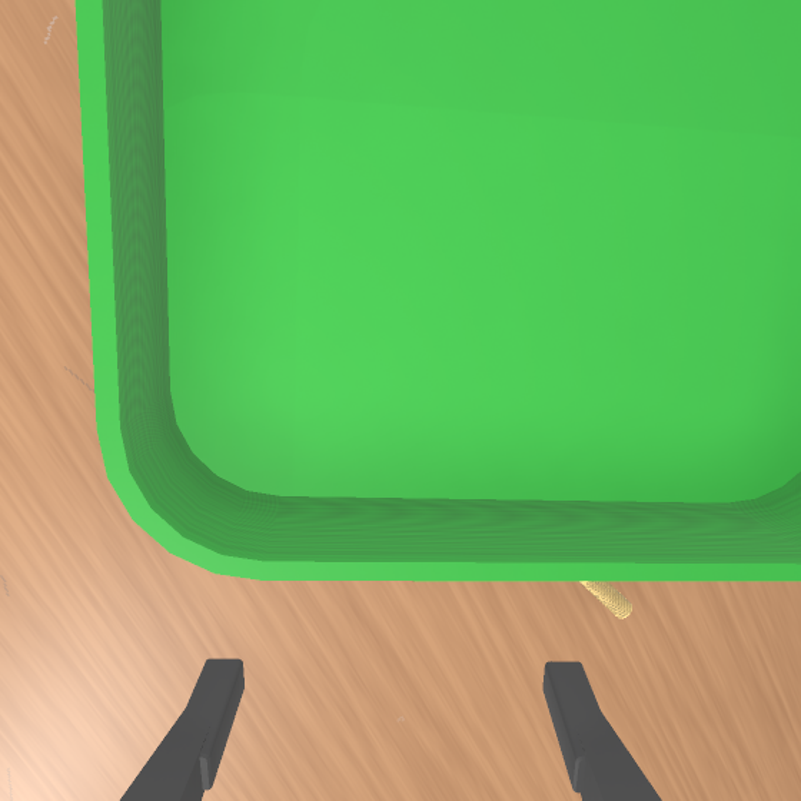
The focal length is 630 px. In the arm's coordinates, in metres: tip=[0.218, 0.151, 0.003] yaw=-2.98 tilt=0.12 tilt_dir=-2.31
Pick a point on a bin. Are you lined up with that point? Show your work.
Bin: pixel (449, 285)
Where the gripper would land: (373, 519)
Error right in the image ≈ 0.026 m
Error up in the image ≈ 0.088 m
Image right, in the arm's axes = (cos(yaw), sin(yaw)) = (cos(-2.98), sin(-2.98)) = (-0.987, -0.161)
Image up, in the arm's axes = (-sin(yaw), cos(yaw)) = (0.161, -0.987)
Move = error right × image right + error up × image up = 0.026 × (-0.987, -0.161) + 0.088 × (0.161, -0.987) = (-0.011, -0.091) m
Target = tip + move = (0.218, 0.151) + (-0.011, -0.091) = (0.207, 0.060) m
Distance to move = √((-0.011)² + (-0.091)²) = 0.092 m
Lined up (within 0.02 m)? 0.092 ≥ 0.02, so no
